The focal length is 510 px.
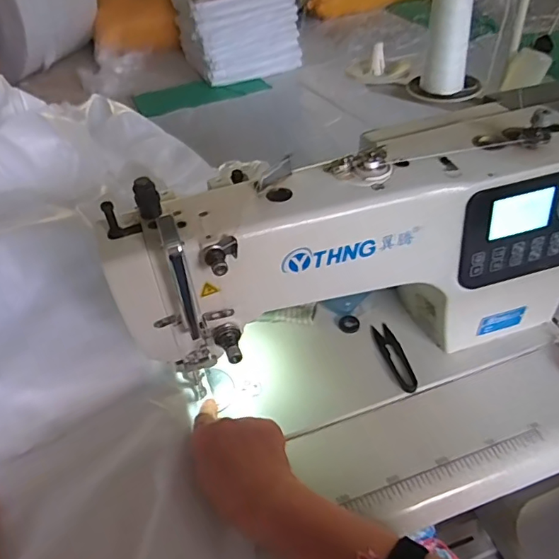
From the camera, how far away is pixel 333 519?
0.388 m

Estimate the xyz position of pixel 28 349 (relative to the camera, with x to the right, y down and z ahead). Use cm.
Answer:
(-26.9, 7.6, 54.5)

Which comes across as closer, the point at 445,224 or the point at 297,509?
the point at 297,509

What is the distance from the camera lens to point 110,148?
1.242 meters

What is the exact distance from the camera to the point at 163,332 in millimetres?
434

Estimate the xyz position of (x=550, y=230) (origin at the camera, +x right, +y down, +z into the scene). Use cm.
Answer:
(25.6, -4.6, 48.0)

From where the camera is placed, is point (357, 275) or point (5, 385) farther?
point (5, 385)

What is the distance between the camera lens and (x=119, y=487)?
46.2 centimetres

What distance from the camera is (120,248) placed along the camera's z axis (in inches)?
15.07

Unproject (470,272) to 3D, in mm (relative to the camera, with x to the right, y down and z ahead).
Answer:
(180, -7, 479)

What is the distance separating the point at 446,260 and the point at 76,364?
1.323 ft

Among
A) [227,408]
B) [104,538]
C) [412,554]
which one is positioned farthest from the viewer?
[227,408]

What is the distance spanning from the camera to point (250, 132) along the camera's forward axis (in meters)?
2.832

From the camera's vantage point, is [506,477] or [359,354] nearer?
[506,477]

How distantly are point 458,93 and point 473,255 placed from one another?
0.500m

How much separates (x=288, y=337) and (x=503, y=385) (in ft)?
0.790

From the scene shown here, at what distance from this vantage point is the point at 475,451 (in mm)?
493

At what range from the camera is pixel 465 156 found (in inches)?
17.93

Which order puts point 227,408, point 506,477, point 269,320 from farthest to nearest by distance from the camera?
point 269,320 → point 227,408 → point 506,477

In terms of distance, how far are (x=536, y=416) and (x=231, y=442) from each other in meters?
0.310

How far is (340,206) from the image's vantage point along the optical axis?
16.40 inches

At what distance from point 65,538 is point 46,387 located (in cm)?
15.9

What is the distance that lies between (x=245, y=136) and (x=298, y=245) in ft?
8.223
